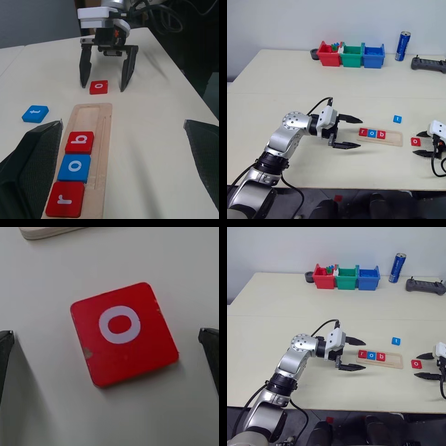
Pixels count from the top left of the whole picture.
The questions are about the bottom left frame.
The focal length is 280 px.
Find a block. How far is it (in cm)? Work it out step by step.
Position in the image: (124, 332)
Edge pixels: (110, 292), (138, 375)
Size in pixels = sqrt((138 - 110)**2 + (375 - 292)**2) = 88 px
Physical size ~ 3.0 cm
Distance from the camera = focal length * physical size / size in pixels = 280 * 3.0 / 88 = 9.5 cm
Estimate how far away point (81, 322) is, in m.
0.096
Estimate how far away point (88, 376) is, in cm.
9.9
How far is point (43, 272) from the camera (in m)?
0.113
